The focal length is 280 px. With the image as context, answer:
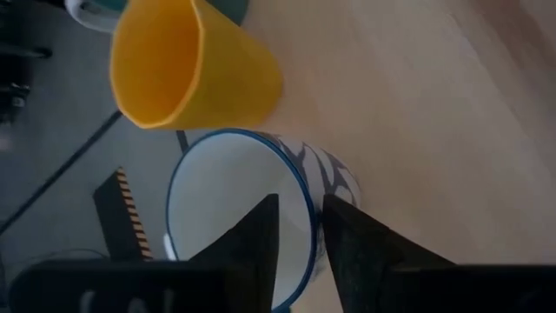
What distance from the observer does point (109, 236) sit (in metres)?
2.19

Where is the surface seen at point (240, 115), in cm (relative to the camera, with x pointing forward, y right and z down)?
(20.9, -2.9, -3.3)

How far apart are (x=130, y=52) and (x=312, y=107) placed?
0.13 m

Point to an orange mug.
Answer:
(192, 64)

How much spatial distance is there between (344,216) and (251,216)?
0.091 ft

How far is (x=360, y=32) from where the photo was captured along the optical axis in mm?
198

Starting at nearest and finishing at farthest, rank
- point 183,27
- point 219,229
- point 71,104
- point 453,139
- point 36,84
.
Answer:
point 219,229 → point 453,139 → point 183,27 → point 71,104 → point 36,84

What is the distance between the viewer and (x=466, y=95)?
16.6cm

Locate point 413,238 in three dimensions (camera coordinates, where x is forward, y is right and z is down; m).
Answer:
(0.182, 0.087, 0.052)

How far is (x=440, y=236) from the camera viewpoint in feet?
0.57

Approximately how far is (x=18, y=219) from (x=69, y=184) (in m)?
1.32

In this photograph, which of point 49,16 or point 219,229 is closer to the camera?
point 219,229

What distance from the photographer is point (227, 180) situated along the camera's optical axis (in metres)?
0.14

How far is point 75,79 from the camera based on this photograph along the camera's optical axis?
8.056ft

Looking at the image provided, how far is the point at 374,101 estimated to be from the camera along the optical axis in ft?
0.64

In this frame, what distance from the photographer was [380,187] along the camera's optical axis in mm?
193

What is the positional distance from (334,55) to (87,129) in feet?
8.95

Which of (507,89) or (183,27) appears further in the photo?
(183,27)
